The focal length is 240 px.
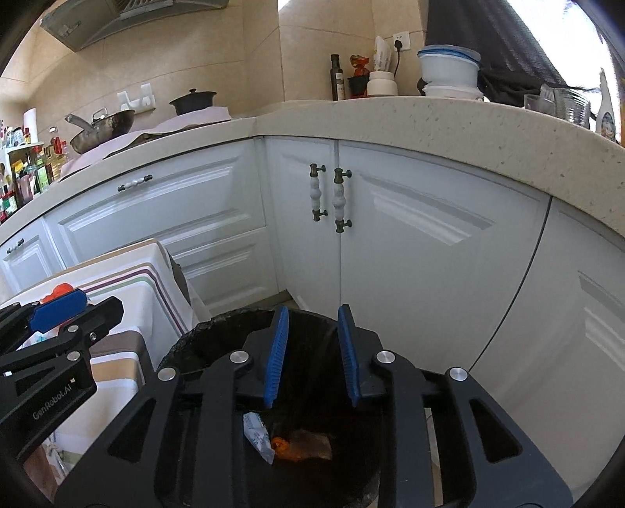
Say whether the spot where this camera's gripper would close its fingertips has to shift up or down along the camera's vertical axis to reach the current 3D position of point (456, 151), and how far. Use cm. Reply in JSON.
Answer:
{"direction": "up", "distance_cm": 13.0}

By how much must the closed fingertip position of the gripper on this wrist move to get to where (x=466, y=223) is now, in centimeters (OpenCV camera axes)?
(16.9, -6.8, 9.9)

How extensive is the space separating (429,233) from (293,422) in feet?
1.138

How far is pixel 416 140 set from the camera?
0.718ft

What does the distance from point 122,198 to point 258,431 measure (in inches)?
27.66

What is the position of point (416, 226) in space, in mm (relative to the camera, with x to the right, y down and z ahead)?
(137, -34, 298)

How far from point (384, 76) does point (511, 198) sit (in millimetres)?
714

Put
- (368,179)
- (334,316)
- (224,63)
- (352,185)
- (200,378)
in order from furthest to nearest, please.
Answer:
(224,63), (334,316), (352,185), (368,179), (200,378)

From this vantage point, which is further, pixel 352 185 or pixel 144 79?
pixel 144 79

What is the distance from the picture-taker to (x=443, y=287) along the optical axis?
28.4 cm

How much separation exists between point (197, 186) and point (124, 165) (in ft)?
0.828

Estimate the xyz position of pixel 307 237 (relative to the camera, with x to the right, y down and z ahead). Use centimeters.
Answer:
(-1.6, -3.8, 63.1)

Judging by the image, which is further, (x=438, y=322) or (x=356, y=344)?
(x=438, y=322)

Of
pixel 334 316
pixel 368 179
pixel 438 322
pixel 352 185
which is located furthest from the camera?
pixel 334 316

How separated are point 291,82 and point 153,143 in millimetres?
506

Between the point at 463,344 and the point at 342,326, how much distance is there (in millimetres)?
275

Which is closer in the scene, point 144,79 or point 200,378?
point 200,378

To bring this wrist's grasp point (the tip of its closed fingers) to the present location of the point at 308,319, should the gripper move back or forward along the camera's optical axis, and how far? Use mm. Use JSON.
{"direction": "forward", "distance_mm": 166}

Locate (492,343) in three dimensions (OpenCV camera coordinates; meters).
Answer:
(0.222, 0.114, 0.223)

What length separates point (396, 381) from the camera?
0.210 feet

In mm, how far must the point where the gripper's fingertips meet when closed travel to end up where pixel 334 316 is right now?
544

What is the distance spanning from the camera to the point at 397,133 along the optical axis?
238mm

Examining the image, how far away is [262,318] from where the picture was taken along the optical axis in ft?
0.999

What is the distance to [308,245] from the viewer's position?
25.31 inches

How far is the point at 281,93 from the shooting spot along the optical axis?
72.0cm

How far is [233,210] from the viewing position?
75.9 cm

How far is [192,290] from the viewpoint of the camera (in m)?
0.485
